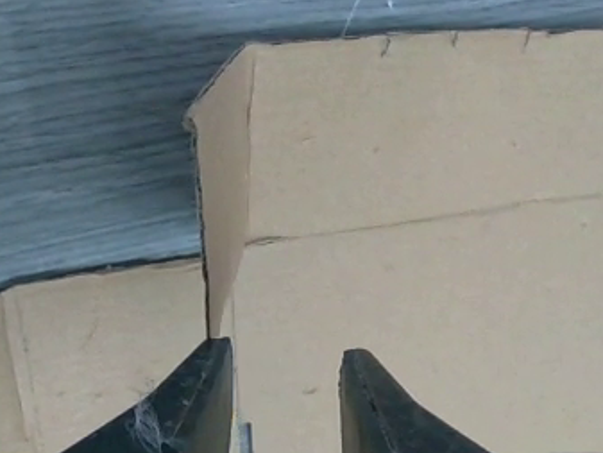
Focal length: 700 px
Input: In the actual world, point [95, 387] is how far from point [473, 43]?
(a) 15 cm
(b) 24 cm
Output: (a)
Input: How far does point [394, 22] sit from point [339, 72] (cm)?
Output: 2 cm
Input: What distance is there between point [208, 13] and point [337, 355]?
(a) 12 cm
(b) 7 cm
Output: (a)
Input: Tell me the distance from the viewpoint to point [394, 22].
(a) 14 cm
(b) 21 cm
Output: (b)
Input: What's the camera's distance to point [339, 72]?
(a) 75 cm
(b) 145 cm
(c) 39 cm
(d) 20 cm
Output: (d)
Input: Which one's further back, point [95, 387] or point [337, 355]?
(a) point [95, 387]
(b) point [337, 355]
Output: (b)
